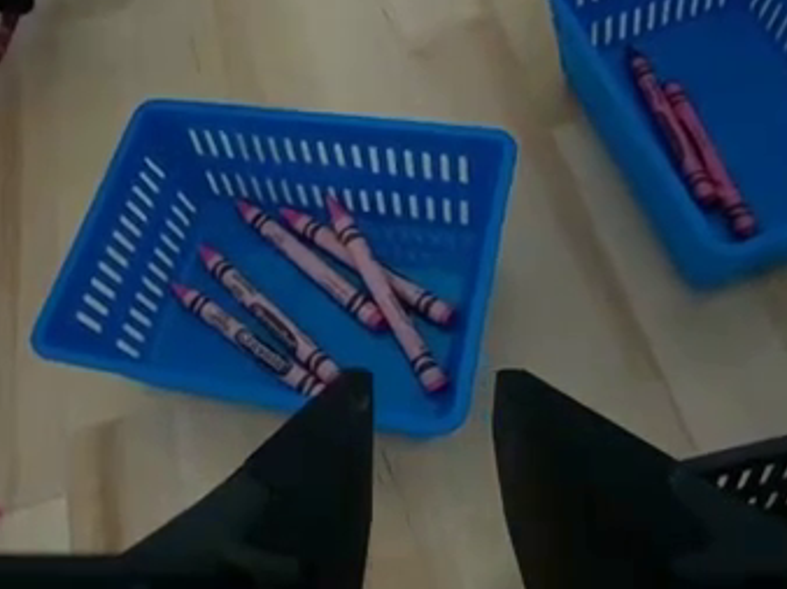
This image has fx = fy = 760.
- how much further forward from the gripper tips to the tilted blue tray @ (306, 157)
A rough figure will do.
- 205 mm
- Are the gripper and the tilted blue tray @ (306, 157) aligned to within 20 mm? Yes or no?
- no
